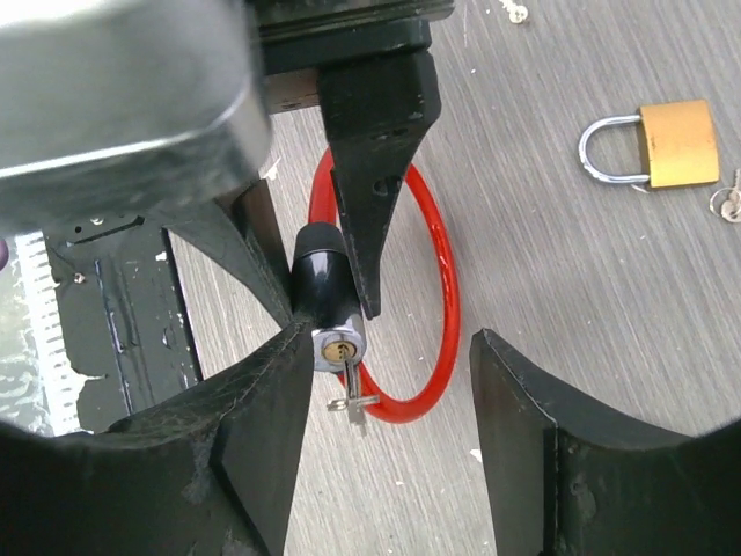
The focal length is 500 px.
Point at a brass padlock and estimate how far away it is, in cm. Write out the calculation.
Pixel: (679, 151)
Endpoints: (578, 154), (716, 141)
Apparent size = sqrt((716 - 578)^2 + (154 - 141)^2) = 139 px
Actual size ≈ 10.1 cm
Depth = focal length * actual size / apparent size = 500 * 10.1 / 139 = 36.3 cm
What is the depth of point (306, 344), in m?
0.138
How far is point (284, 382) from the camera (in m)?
0.112
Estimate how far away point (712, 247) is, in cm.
38.1
